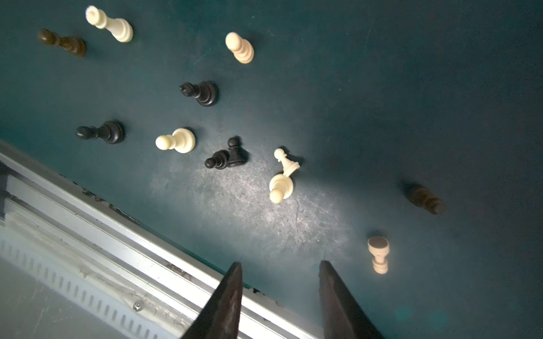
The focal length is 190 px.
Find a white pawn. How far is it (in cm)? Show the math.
Location: (180, 141)
Endpoints: (155, 140), (195, 140)
Size in pixels = 195 - 155 = 40 px
Physical size ≈ 3.3 cm
Distance from the camera = focal length × physical size / size in pixels = 190 × 3.3 / 40 = 15.7 cm
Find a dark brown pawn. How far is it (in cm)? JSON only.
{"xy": [421, 195], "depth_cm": 14.8}
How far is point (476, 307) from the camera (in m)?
0.167
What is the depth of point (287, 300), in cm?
19.6
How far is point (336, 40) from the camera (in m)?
0.150
